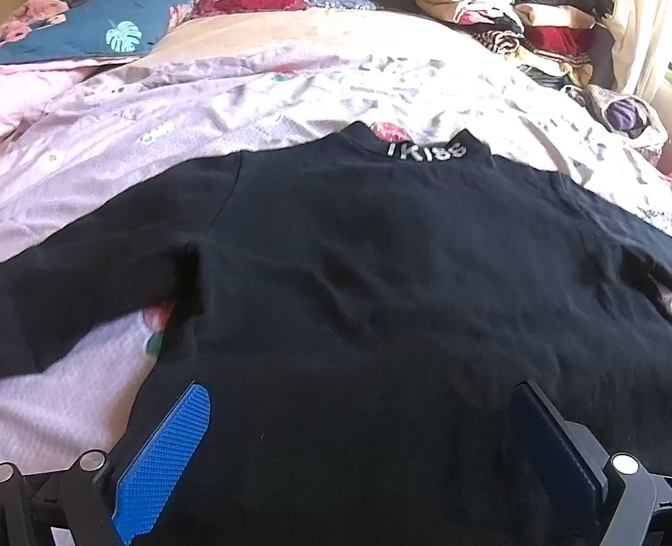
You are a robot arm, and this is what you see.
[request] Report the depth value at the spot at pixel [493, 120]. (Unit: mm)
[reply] 492
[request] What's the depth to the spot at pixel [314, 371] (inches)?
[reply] 7.4
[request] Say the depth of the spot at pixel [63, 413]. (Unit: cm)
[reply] 16.0
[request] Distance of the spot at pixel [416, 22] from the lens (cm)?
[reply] 122.0
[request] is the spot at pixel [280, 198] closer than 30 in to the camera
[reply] Yes
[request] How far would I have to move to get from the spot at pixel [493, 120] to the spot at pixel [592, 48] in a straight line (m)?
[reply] 1.626
